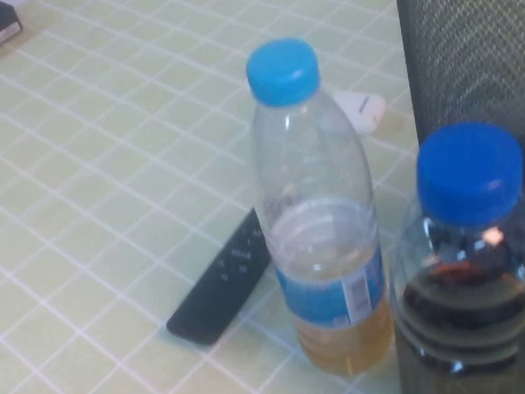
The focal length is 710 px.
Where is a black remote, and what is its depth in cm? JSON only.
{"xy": [227, 284], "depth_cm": 53.0}
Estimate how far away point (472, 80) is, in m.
0.345
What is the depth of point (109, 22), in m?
0.826
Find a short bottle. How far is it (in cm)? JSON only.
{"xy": [315, 192], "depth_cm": 34.6}
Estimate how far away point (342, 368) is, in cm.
46.3
